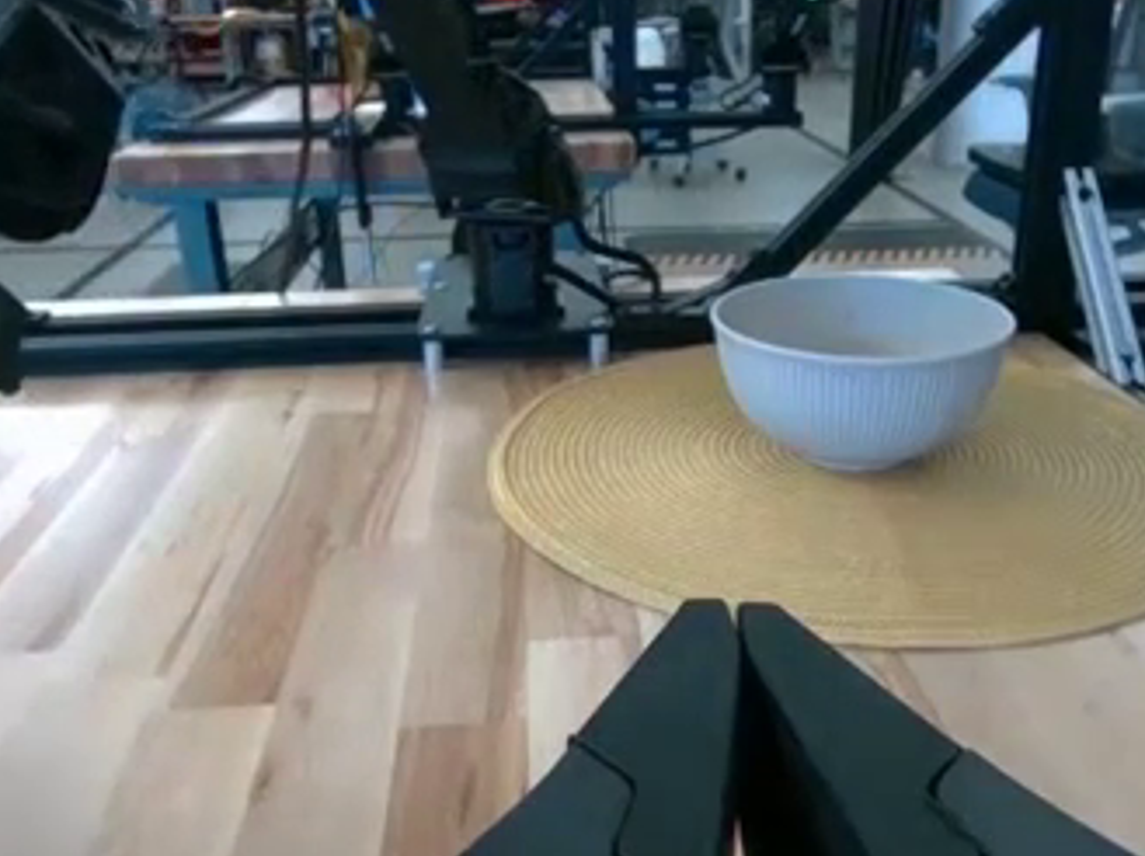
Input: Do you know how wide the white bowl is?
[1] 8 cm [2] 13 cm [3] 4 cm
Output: [2] 13 cm
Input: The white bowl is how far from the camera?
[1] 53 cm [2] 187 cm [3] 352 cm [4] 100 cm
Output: [1] 53 cm
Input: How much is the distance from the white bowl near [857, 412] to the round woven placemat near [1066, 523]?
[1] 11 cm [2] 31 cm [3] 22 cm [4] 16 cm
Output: [1] 11 cm
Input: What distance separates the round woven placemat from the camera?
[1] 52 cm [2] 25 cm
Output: [1] 52 cm
